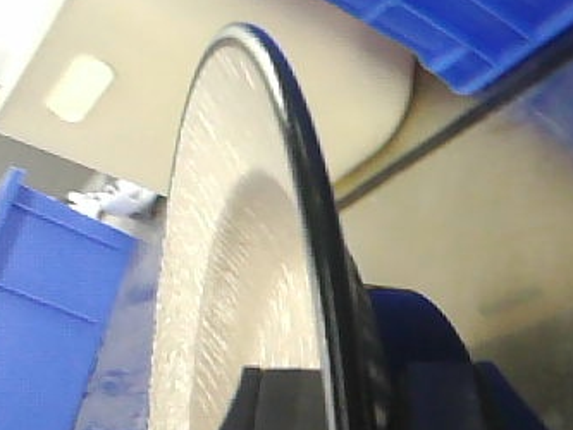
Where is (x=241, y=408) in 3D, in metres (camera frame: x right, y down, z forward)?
(-0.005, 0.023, 0.104)

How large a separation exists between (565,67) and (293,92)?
1.101ft

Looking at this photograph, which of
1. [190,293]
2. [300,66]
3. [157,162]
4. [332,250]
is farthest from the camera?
[157,162]

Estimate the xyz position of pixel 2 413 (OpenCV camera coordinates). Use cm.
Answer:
(-30.2, 21.3, 95.0)

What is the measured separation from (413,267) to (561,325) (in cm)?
13.5

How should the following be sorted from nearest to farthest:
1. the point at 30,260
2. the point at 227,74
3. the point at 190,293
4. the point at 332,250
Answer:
1. the point at 332,250
2. the point at 227,74
3. the point at 190,293
4. the point at 30,260

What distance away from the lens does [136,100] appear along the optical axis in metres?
0.60

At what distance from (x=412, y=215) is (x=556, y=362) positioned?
175mm

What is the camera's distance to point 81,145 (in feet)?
2.14

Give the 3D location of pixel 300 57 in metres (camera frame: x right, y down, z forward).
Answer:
(0.009, -0.099, 0.534)

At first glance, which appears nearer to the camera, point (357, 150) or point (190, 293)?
point (190, 293)

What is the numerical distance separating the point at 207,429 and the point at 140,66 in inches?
14.66

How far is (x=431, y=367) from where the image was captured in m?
0.11

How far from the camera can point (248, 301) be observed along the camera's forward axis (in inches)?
9.39

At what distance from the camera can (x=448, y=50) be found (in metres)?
0.45

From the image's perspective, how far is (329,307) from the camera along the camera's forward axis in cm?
10.4

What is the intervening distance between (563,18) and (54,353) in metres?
0.76

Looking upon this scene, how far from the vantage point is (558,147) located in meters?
0.41

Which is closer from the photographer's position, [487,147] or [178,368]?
[178,368]

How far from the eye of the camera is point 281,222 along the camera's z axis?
210mm

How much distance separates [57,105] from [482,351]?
0.36 metres

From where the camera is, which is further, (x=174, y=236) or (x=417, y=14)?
(x=417, y=14)

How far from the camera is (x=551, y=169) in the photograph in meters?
0.41
